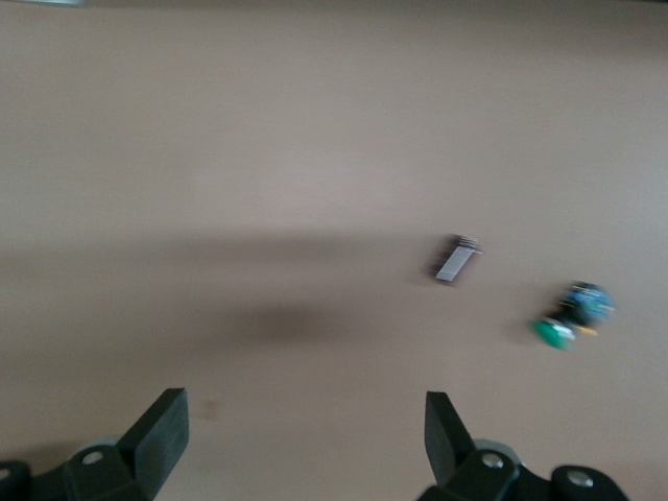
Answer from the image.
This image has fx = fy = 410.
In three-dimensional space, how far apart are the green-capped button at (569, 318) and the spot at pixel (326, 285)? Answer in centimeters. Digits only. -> 27.1
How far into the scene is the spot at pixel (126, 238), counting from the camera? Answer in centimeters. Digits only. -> 42.0
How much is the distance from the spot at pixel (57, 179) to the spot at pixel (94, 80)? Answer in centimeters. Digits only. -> 10.6
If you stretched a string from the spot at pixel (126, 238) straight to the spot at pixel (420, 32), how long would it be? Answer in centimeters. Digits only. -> 37.6
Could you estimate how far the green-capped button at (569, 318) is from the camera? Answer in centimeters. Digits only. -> 44.3
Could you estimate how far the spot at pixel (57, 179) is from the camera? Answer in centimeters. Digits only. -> 40.9
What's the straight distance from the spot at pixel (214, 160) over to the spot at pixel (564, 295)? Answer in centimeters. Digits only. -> 41.8
